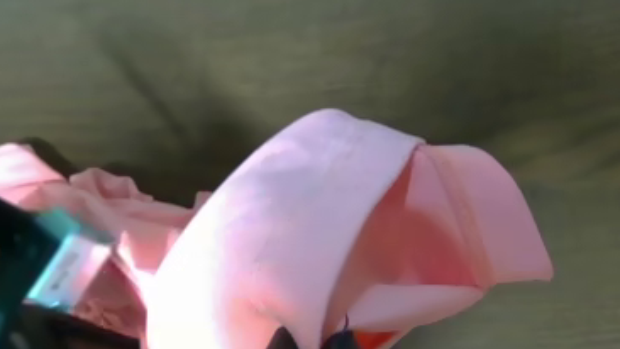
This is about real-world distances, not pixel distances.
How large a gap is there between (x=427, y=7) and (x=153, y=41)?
0.22m

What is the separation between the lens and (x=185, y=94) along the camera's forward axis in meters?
0.43

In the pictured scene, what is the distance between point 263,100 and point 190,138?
6.2 cm

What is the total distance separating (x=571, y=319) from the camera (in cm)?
33.1

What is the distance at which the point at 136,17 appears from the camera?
46.0 cm

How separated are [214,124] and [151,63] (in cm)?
8.1

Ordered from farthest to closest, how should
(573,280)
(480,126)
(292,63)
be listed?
1. (292,63)
2. (480,126)
3. (573,280)

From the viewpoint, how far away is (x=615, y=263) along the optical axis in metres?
0.33

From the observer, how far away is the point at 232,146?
1.342 ft

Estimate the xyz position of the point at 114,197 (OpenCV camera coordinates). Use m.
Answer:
(-0.141, 0.016, 0.397)

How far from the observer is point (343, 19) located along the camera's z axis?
416 millimetres

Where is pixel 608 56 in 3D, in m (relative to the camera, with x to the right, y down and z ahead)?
(0.201, -0.079, 0.365)

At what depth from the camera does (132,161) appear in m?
0.42

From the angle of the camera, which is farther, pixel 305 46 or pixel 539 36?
pixel 305 46

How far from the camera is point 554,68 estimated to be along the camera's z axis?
371 mm

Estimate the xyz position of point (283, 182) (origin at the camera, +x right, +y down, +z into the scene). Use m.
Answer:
(-0.006, 0.002, 0.124)

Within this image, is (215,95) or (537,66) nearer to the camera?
(537,66)

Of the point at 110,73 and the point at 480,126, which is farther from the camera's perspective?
the point at 110,73

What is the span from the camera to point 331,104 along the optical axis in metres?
0.40

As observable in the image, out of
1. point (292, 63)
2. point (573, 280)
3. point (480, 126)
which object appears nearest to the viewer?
point (573, 280)

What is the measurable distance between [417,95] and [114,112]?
0.782 ft

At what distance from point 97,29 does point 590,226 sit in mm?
408
